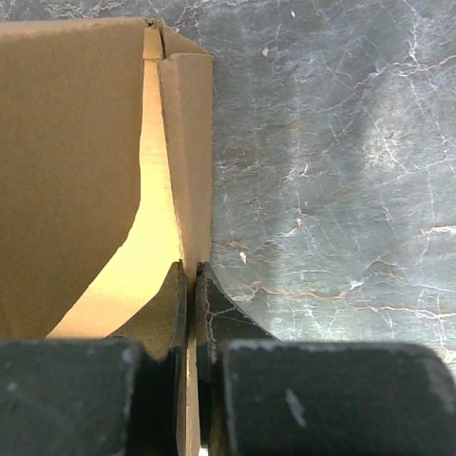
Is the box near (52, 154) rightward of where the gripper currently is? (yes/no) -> No
